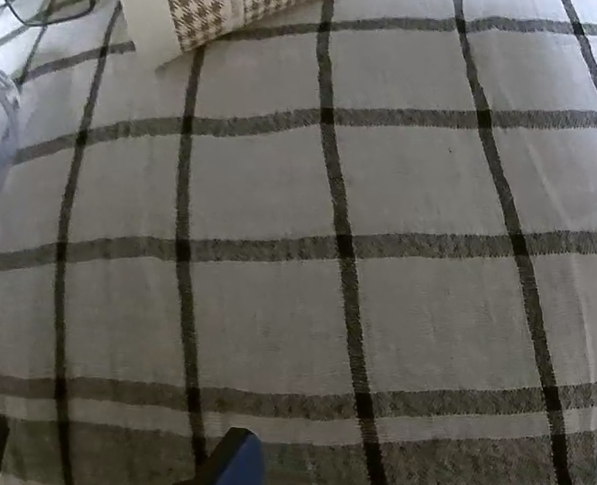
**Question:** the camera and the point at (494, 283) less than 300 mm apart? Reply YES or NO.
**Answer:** YES.

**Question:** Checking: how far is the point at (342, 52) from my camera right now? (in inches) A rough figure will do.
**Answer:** ~7 in.

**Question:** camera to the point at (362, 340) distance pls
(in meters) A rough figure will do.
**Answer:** ~0.15 m.

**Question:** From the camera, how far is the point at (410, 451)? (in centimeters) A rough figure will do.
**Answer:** ~13 cm.

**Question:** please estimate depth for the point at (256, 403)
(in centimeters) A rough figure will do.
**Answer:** ~15 cm.

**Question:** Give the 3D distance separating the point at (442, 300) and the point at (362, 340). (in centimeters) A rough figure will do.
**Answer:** ~3 cm.

